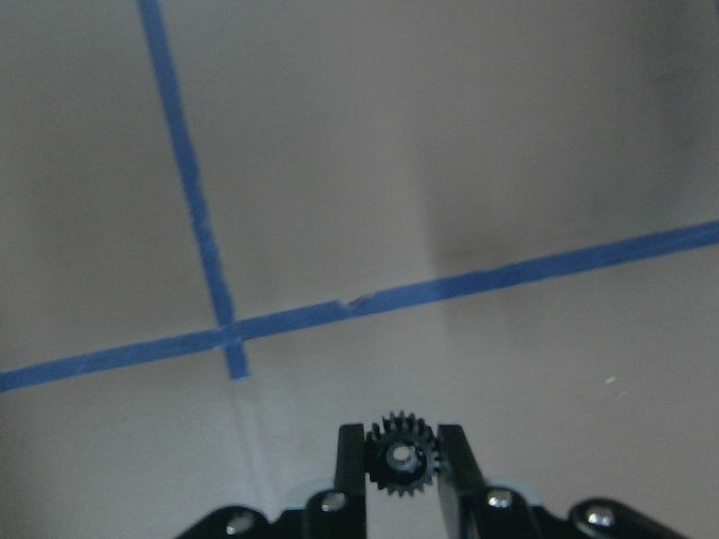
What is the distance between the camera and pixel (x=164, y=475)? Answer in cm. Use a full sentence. Along the camera's viewing axis, pixel (x=164, y=475) is 25.3 cm out.
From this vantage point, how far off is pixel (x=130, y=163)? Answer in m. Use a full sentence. Looking through the camera, pixel (x=130, y=163) is about 0.243 m away.
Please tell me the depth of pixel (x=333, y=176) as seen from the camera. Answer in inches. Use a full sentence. Seen from the camera, pixel (x=333, y=176) lies at a depth of 9.2 in.
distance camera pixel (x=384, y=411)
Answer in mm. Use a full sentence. The distance from the camera to pixel (x=384, y=411) is 240 mm.
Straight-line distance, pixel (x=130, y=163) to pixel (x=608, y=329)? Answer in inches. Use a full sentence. The vector from pixel (x=130, y=163) to pixel (x=608, y=329) has a length of 9.0 in.
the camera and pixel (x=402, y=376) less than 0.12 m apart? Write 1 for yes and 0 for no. 0
